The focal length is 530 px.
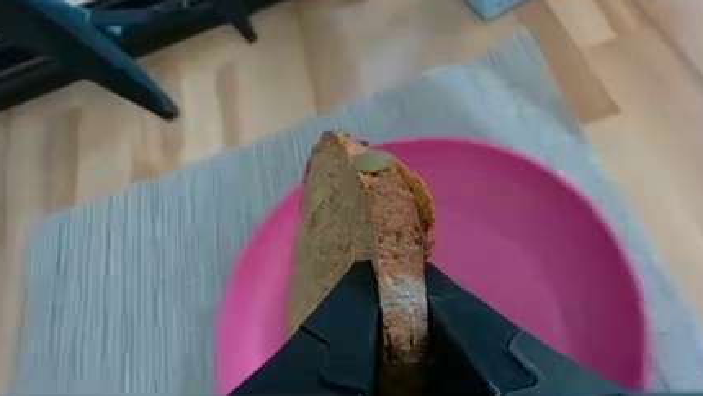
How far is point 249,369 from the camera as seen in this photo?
0.27 meters

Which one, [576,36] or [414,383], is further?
[576,36]

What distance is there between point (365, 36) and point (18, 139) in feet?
1.04

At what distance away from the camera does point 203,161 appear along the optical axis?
384 mm

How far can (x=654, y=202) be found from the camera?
0.28 metres

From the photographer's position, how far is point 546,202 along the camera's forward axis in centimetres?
26.8

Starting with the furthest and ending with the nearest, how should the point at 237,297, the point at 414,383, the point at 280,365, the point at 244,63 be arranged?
the point at 244,63
the point at 237,297
the point at 414,383
the point at 280,365

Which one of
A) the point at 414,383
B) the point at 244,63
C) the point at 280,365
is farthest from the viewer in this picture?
the point at 244,63

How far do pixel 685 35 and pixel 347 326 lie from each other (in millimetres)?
347

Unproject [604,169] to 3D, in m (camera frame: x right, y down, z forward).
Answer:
(0.141, -0.016, 0.294)

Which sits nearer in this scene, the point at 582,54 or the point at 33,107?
the point at 582,54

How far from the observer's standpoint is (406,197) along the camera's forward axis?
0.11m

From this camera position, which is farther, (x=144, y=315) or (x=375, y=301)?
(x=144, y=315)

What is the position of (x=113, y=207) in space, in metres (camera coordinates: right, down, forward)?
(-0.174, 0.007, 0.386)

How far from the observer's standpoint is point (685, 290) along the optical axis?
0.25m

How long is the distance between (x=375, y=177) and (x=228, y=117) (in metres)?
0.31

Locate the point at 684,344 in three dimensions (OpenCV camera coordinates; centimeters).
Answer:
(15.2, 6.7, 23.9)

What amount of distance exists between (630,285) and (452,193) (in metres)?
0.10

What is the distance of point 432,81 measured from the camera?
0.36 m

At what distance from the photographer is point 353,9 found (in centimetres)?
42.5

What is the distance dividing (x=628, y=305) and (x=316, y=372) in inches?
8.22

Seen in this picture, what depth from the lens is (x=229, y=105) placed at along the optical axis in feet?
1.34

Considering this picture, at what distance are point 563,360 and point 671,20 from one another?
34.8cm
